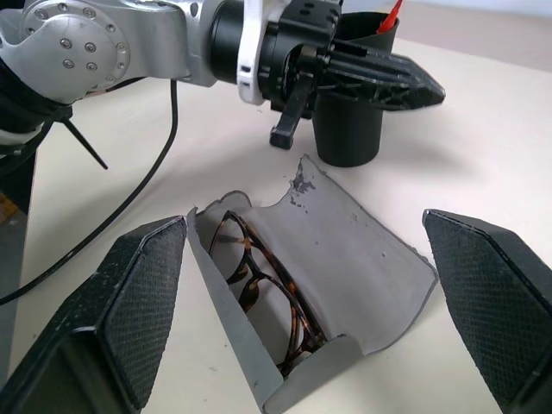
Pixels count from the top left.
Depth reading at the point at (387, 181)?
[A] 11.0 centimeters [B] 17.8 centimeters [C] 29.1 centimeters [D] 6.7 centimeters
[C] 29.1 centimeters
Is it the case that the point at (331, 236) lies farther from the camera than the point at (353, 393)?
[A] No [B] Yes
[B] Yes
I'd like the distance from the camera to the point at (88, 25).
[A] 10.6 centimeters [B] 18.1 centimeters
[B] 18.1 centimeters
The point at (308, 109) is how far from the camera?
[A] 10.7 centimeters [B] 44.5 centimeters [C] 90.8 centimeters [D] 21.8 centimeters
[D] 21.8 centimeters
